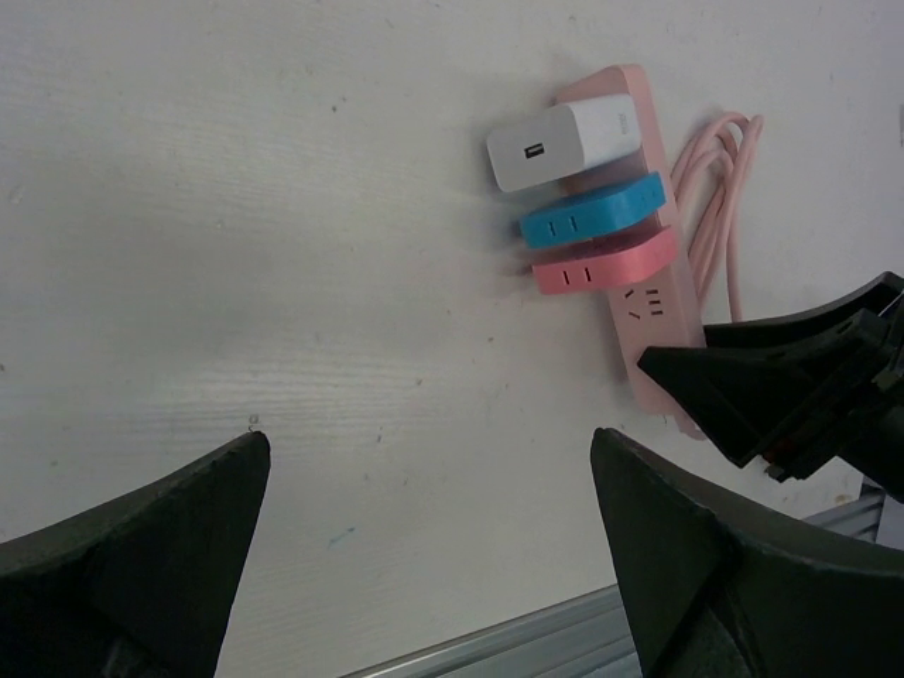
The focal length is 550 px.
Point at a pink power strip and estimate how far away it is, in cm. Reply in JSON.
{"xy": [654, 308], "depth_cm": 31.5}
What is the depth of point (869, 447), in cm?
25.4
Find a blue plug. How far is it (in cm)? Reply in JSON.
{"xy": [589, 213], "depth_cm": 26.3}
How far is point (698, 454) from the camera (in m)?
0.459
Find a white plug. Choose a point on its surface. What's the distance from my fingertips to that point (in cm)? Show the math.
Where the fingertips would meet: pixel (430, 434), depth ≈ 14.8 cm
White plug: pixel (561, 144), depth ≈ 25.6 cm
Ahead = object depth - fingertip depth = 25.6 - 14.8 = 10.8 cm
Right of the fingertips ≈ 5.5 cm
Down from the fingertips ≈ -11.7 cm
Distance = √(ahead² + right² + down²) = √(10.8² + 5.5² + (-11.7)²) = 16.8 cm
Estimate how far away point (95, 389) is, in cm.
21.0
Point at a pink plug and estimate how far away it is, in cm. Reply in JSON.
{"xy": [601, 262], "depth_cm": 27.2}
